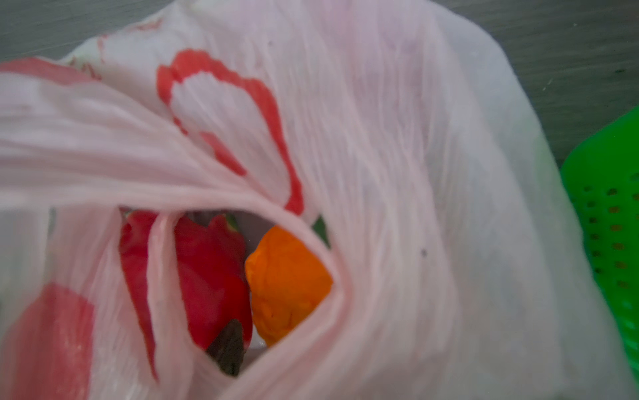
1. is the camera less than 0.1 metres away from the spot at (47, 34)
No
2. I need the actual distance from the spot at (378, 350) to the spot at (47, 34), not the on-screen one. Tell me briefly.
It comes to 0.354 metres.
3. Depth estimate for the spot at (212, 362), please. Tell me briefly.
Roughly 0.070 metres.
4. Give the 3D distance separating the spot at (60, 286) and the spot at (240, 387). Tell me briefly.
I'd say 0.074 metres.
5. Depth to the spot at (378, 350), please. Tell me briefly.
Approximately 0.075 metres.
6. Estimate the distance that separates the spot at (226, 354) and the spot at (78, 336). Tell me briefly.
approx 0.052 metres
